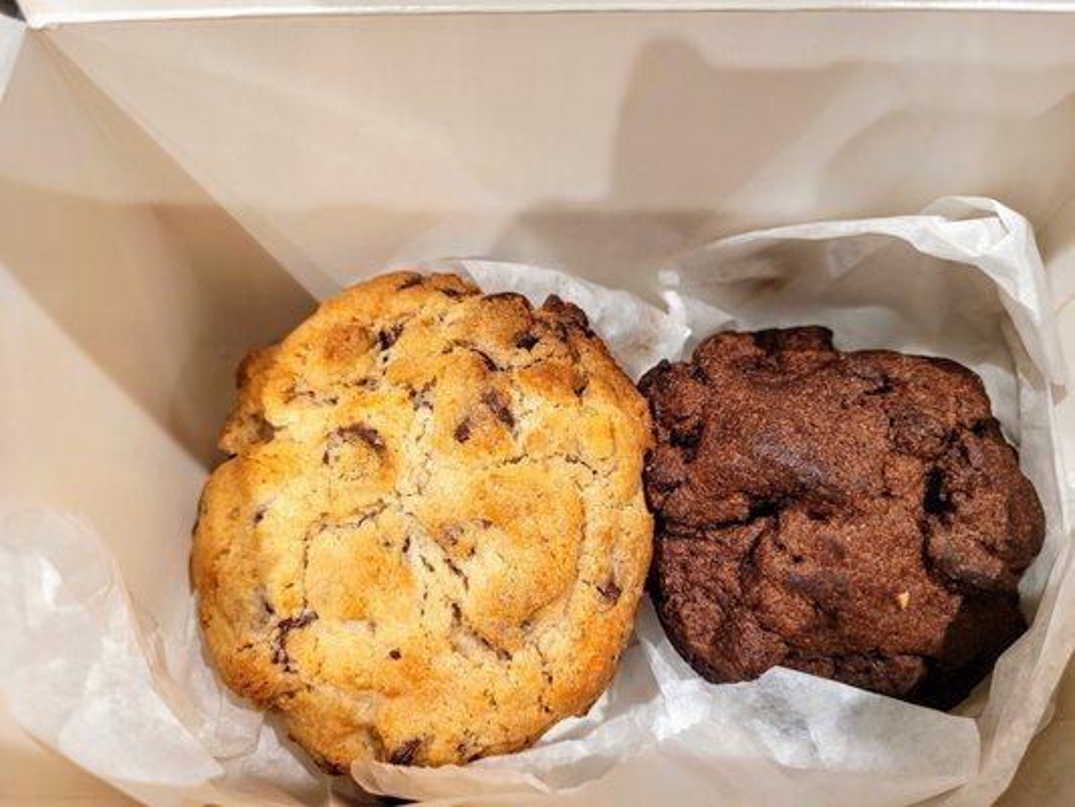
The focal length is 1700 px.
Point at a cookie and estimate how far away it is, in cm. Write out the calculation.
Location: (426, 523)
Edges: (329, 769), (511, 297)
Size in pixels = √((511 - 329)² + (769 - 297)²) = 506 px
Actual size ≈ 10.2 cm
Depth = focal length · actual size / size in pixels = 1700 · 10.2 / 506 = 34.3 cm
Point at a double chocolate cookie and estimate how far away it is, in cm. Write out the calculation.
Location: (835, 513)
Edges: (642, 388), (1021, 622)
Size in pixels = √((1021 - 642)² + (622 - 388)²) = 445 px
Actual size ≈ 9.0 cm
Depth = focal length · actual size / size in pixels = 1700 · 9.0 / 445 = 34.4 cm
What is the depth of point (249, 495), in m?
0.35
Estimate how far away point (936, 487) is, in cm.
34.4
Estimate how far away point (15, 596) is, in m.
0.32
